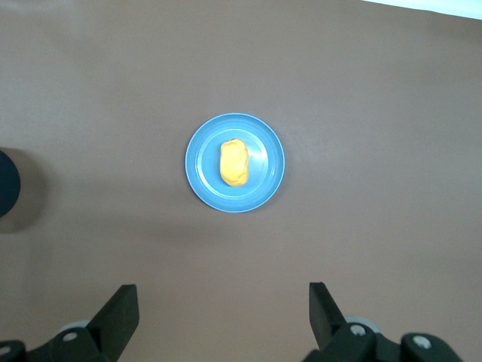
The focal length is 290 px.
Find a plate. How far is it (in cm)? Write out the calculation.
Pixel: (221, 196)
Opposite edges: (185, 162), (284, 162)
Apparent size = 284 - 185 = 99 px
Real size ≈ 19.7 cm
Distance from the camera = focal length × real size / apparent size = 290 × 19.7 / 99 = 57.7 cm
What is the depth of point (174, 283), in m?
0.610
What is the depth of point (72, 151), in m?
0.589
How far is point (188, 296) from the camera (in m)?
0.613
